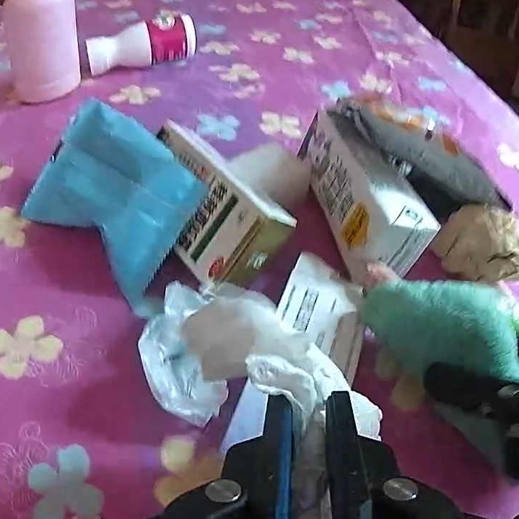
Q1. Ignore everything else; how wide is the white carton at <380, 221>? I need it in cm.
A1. Probably around 4.9 cm.

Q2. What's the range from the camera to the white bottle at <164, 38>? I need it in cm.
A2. Its depth is about 36.3 cm.

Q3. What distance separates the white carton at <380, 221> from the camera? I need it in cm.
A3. Looks like 22.1 cm.

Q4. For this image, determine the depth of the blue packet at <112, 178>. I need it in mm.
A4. Its depth is about 218 mm.

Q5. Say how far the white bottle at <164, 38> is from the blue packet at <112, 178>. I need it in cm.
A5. Around 23.5 cm, point to point.

